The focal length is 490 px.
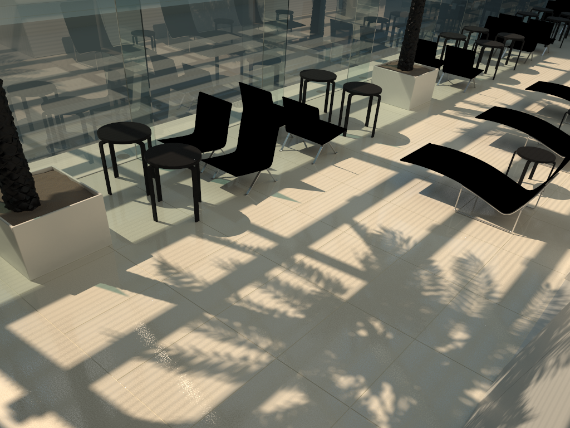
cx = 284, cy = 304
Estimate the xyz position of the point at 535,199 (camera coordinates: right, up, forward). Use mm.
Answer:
(3754, 1573, 7265)

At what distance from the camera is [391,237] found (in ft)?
20.3

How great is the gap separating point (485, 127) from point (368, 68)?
2792 mm

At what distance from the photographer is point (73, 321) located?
4663 mm

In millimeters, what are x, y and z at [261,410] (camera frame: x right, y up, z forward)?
(-195, -873, 3999)

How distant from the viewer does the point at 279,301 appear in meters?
5.07

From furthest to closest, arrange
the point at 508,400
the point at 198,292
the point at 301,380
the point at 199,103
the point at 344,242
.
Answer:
the point at 199,103 > the point at 344,242 > the point at 198,292 > the point at 301,380 > the point at 508,400

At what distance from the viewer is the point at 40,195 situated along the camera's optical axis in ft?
17.2

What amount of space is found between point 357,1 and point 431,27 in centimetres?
295

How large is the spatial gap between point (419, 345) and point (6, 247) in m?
4.34

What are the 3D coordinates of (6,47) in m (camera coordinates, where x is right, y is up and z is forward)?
(-3.12, 2.89, 5.45)

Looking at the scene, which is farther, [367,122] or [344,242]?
[367,122]

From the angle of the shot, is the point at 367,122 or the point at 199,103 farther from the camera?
the point at 367,122

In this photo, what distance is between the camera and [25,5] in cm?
541

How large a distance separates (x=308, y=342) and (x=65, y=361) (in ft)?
7.18

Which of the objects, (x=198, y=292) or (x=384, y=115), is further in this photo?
(x=384, y=115)

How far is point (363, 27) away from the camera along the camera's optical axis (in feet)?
32.9

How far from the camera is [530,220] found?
6745mm

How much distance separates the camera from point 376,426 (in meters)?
3.95

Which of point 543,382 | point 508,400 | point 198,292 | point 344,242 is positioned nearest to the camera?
point 543,382

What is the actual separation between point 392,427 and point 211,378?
1.59 m

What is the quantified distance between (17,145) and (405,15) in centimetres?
1020

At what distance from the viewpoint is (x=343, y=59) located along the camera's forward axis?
34.0 feet
